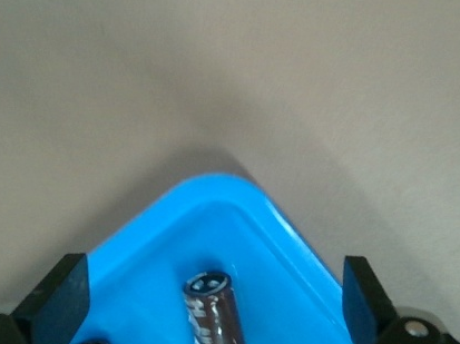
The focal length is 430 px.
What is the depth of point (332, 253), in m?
0.261
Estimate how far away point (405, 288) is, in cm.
26.4
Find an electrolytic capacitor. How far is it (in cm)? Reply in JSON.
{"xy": [208, 292], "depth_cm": 24.6}
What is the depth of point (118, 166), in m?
0.256
